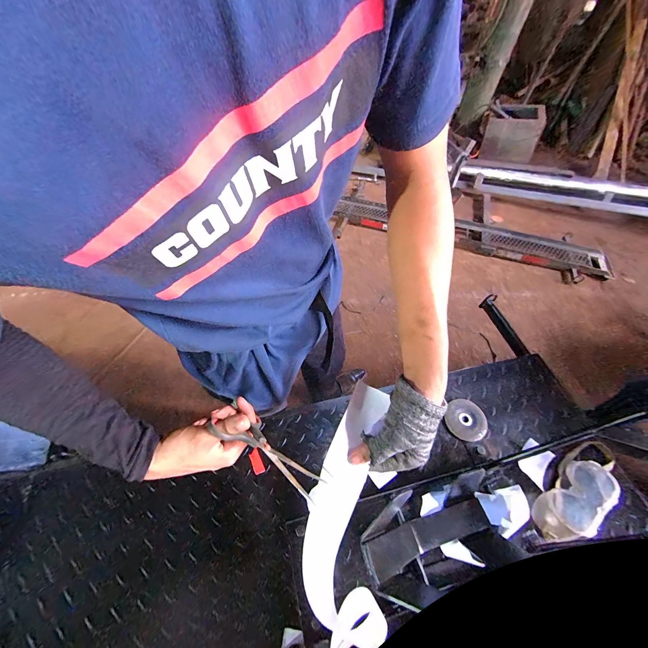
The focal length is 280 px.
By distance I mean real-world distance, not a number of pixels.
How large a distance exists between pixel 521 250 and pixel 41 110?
2241 mm

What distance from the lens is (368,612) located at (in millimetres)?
394

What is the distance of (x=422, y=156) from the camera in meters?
0.288

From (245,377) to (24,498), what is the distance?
570 mm

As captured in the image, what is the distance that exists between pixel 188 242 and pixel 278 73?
11.3 centimetres

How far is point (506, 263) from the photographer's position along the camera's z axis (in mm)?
1845

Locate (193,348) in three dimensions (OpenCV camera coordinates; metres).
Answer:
(-0.147, 0.027, 0.322)

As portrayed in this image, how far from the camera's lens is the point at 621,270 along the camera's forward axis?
176.8 centimetres

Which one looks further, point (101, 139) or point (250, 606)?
point (250, 606)

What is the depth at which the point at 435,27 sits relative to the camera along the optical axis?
0.192m

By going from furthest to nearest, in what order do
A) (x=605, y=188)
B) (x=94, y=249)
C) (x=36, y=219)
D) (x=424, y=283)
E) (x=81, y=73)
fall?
1. (x=605, y=188)
2. (x=424, y=283)
3. (x=94, y=249)
4. (x=36, y=219)
5. (x=81, y=73)

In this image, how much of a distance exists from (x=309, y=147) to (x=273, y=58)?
0.173 feet

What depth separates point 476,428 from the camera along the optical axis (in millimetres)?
638

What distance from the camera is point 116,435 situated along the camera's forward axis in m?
0.313

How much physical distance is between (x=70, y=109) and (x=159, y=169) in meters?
0.037

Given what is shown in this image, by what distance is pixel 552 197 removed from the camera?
7.068 ft

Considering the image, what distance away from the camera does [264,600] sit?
48.0cm

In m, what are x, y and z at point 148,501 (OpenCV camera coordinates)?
(-0.348, 0.353, 0.567)

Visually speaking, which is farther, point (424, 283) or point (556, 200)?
point (556, 200)

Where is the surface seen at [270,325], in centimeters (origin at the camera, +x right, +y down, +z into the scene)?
(-6.4, 0.2, 34.2)

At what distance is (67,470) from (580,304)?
2.201 metres

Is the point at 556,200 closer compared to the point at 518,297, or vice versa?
the point at 518,297

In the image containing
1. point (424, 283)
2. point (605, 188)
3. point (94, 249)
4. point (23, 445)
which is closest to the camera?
point (94, 249)
